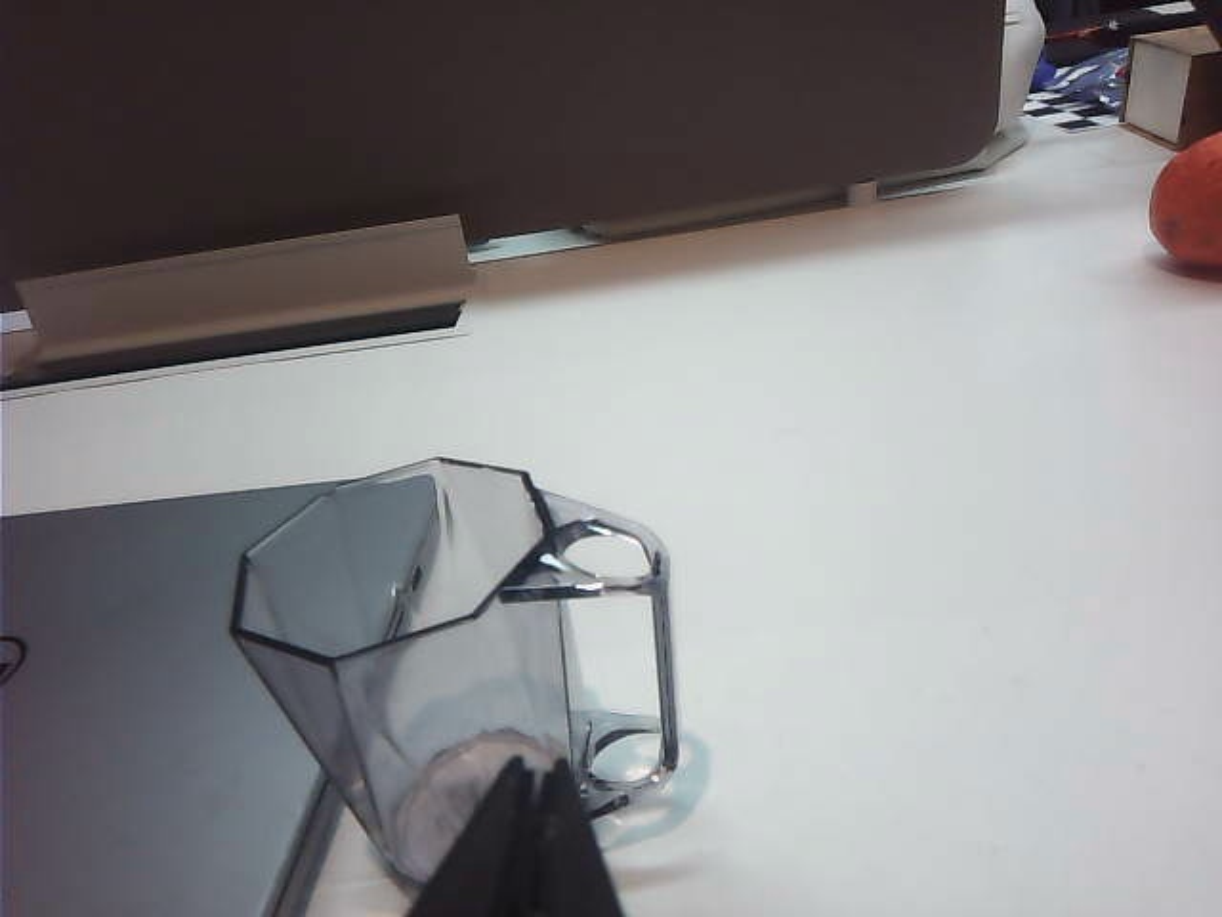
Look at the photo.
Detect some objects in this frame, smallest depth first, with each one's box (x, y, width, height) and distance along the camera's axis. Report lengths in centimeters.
1. clear plastic mug: [231, 458, 447, 425]; 22.2 cm
2. gray laptop: [0, 485, 336, 432]; 27.9 cm
3. black monitor: [0, 0, 1004, 279]; 66.3 cm
4. cardboard box: [1123, 27, 99, 122]; 69.4 cm

